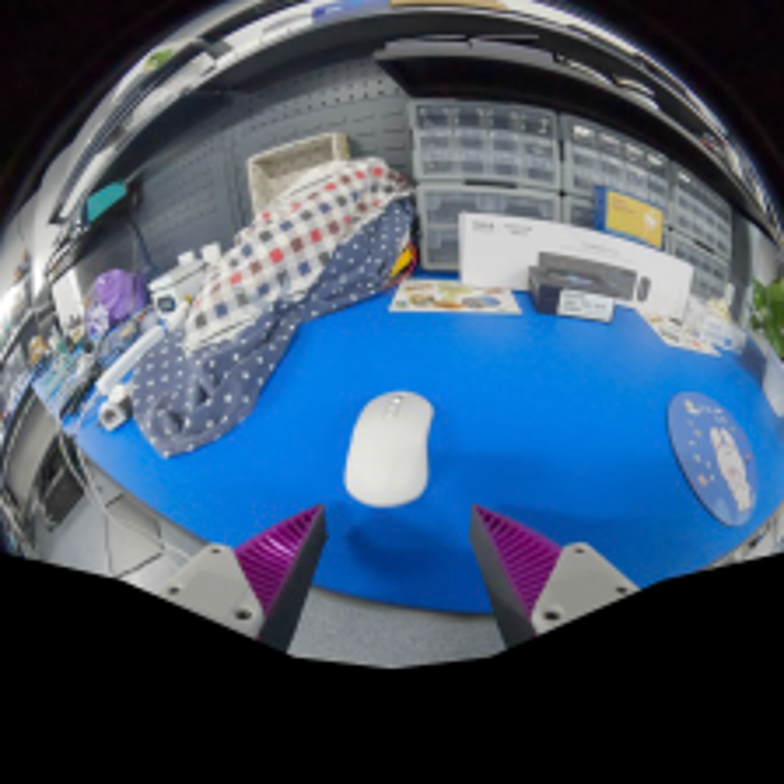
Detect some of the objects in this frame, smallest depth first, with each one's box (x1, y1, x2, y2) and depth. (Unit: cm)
purple object: [476, 508, 560, 616]; 9.6 cm
white computer mouse: [343, 392, 434, 508]; 21.8 cm
polka dot cloth: [133, 200, 416, 458]; 33.1 cm
checkered cloth: [186, 158, 410, 354]; 39.9 cm
small black box: [528, 266, 612, 322]; 40.6 cm
clear plastic drawer cabinet: [416, 182, 560, 273]; 49.7 cm
woven basket: [248, 133, 350, 214]; 61.2 cm

